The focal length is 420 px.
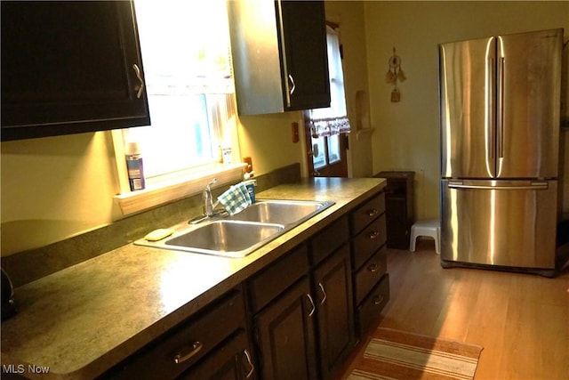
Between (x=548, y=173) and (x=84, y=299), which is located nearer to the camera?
(x=84, y=299)

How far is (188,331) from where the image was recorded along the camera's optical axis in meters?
1.15

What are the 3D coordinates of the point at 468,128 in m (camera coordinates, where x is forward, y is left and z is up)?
(3.09, -1.34, 0.45)

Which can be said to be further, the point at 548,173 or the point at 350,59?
the point at 350,59

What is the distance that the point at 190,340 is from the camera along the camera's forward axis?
1158 mm

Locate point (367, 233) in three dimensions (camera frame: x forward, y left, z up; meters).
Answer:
(2.30, -0.45, -0.24)

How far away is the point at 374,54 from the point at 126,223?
10.5 ft

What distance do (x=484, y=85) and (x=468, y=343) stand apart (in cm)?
175

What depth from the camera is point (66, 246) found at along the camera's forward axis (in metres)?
1.46

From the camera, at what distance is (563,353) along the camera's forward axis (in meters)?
2.21

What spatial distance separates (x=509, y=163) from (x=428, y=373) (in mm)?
1660

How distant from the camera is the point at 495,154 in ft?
9.96

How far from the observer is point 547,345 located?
2293 mm

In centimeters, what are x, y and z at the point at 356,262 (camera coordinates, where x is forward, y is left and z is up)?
(220, -38, -37)

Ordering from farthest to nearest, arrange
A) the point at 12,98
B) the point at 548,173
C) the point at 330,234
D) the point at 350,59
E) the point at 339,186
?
the point at 350,59, the point at 548,173, the point at 339,186, the point at 330,234, the point at 12,98

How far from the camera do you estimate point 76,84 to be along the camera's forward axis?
1.21 meters

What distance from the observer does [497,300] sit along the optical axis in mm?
2834

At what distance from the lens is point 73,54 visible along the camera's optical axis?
1196 mm

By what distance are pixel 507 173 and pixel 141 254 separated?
2.61 meters

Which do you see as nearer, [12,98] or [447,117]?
[12,98]

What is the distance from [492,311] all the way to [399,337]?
0.69 metres

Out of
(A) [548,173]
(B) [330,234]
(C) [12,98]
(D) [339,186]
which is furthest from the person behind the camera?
(A) [548,173]

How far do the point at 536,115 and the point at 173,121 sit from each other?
242 cm
